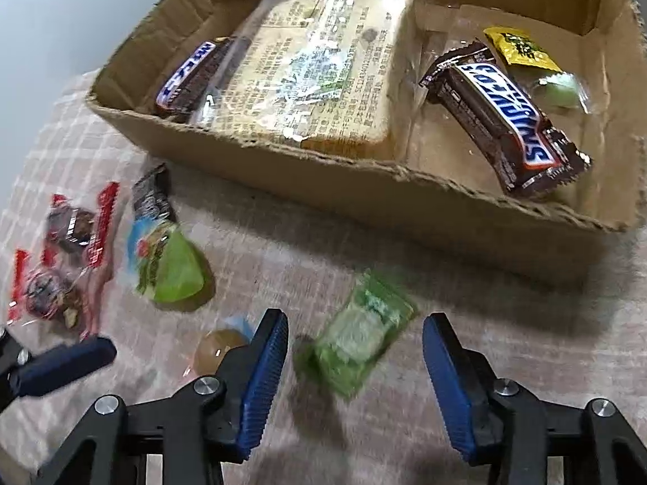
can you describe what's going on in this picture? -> a black gripper with blue pads is open around a small wrapped sweet on a cloth-covered surface. more wrapped sweets lie off to the left. behind them is an open cardboard box with chocolate bars and a bigger plastic-wrapped package in it.
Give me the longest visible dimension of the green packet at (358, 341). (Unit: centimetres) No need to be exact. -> It measures roughly 5 cm.
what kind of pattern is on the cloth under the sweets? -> a faint check pattern
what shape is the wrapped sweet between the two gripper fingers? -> it's roughly rectangular.
